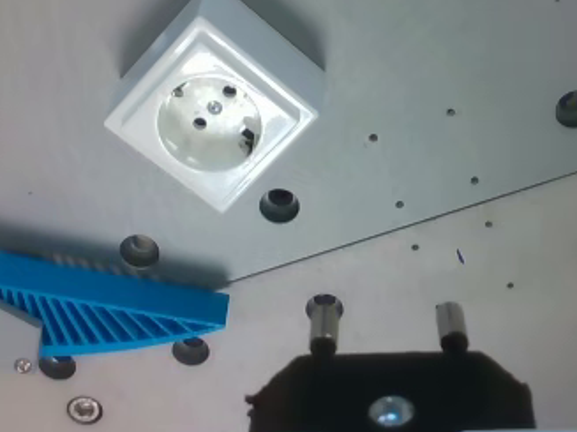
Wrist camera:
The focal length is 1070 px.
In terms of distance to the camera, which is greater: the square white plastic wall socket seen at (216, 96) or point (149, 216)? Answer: Point (149, 216) is deeper.
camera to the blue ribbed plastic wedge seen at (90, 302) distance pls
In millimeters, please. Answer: 483 mm from the camera.
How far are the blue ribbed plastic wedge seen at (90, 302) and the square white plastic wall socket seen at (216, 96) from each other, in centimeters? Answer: The distance is about 11.7 cm.
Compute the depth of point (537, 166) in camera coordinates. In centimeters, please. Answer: It's 47.8 cm away.
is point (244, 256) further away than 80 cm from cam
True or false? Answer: False.
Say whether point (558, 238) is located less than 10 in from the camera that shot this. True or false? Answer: False.
